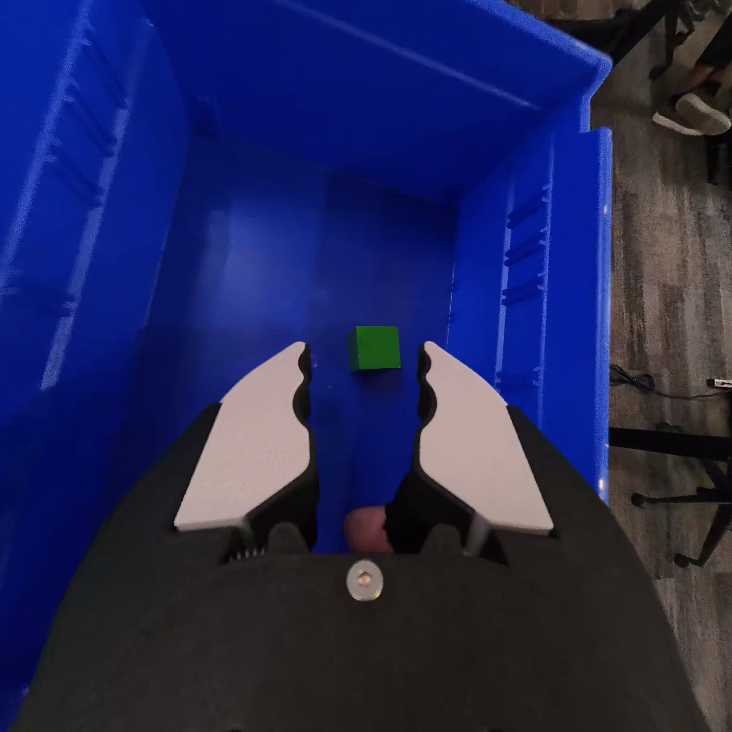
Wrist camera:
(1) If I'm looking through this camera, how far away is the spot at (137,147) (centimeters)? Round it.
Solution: The depth is 14 cm.
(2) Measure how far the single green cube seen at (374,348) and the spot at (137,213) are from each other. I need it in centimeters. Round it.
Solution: Roughly 13 cm.
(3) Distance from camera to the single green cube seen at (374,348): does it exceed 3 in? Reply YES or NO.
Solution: YES
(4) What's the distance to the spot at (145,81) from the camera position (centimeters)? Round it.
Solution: The spot at (145,81) sits about 14 cm away.
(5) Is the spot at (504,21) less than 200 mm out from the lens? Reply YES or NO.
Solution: YES
